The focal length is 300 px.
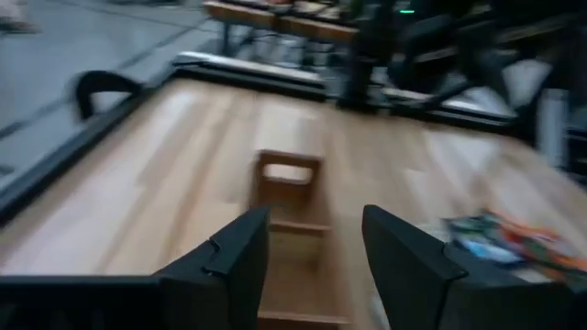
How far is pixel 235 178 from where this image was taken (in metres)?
0.362

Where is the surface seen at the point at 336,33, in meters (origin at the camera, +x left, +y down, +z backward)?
(-0.194, -0.648, -1.425)

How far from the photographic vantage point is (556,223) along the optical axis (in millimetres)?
395

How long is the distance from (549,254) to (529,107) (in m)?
0.410

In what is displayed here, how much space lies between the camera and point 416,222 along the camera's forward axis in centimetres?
34.9

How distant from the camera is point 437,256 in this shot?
0.223ft

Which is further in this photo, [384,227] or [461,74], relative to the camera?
[461,74]

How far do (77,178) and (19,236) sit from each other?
3.27 inches

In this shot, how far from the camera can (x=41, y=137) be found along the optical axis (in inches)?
72.69

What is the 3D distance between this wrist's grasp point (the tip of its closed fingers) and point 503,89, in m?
0.205

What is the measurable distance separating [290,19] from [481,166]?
1.234m

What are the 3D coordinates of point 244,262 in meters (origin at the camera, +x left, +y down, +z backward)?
(0.012, 0.022, -0.068)

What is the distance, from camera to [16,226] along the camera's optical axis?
25.4 centimetres

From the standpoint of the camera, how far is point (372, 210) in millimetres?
101

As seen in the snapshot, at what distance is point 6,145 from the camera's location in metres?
1.725

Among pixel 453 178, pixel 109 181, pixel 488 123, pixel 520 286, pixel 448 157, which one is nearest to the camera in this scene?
pixel 520 286

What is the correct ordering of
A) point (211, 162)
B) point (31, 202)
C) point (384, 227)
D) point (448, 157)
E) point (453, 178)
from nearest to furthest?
point (384, 227)
point (31, 202)
point (211, 162)
point (453, 178)
point (448, 157)

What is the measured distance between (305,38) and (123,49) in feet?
9.202

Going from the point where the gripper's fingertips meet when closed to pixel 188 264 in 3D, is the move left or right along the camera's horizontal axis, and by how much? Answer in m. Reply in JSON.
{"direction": "left", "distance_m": 0.032}

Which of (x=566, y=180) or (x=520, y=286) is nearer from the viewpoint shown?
(x=520, y=286)

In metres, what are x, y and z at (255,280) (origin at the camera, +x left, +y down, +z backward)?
(0.011, 0.031, -0.082)

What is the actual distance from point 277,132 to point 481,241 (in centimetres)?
31.1

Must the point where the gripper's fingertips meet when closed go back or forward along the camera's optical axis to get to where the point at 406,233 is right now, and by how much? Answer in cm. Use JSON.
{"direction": "back", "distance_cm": 2.8}

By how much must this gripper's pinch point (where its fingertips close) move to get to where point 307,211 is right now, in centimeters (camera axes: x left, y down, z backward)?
(-0.3, 2.7, -20.9)

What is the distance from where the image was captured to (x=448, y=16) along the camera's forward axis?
0.257 meters

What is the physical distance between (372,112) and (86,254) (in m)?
0.530

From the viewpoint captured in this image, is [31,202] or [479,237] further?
[479,237]
